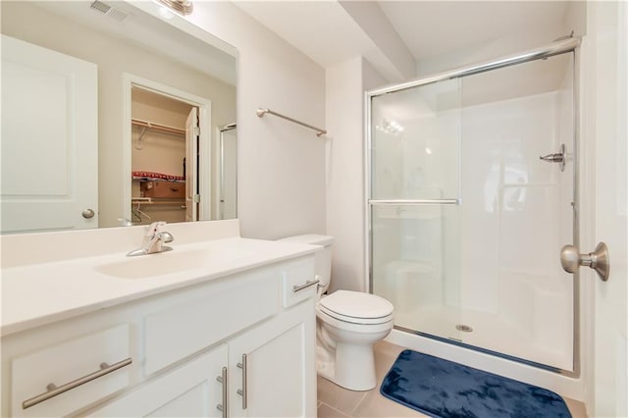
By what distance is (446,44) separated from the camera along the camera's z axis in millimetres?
2410

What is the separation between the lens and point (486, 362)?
1699 millimetres

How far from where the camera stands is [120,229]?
3.56ft

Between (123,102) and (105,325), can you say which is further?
(123,102)

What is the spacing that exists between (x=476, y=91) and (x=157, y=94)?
94.8 inches

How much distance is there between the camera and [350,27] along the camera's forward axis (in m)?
1.73

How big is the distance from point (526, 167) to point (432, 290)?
1.25 m

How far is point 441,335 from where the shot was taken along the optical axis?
193 centimetres

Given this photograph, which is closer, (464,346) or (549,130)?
(464,346)

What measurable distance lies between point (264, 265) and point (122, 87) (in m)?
0.92

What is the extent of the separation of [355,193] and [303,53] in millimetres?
1089

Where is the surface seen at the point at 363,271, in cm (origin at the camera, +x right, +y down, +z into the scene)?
(38, 47, 214)

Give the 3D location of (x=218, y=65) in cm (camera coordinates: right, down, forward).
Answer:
(-50, -75, 146)

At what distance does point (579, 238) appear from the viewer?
1.46 metres

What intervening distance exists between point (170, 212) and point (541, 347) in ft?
7.80

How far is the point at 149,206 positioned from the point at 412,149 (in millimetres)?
1957

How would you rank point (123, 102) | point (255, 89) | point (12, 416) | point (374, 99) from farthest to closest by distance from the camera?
1. point (374, 99)
2. point (255, 89)
3. point (123, 102)
4. point (12, 416)

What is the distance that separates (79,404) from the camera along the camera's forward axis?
53cm

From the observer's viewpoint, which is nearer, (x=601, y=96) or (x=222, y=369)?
(x=601, y=96)

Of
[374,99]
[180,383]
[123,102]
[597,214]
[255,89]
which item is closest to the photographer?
[597,214]

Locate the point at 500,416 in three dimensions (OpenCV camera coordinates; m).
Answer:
(0.89, 0.99, 1.33)

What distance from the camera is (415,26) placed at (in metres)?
2.17

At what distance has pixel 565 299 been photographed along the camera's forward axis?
1964 mm
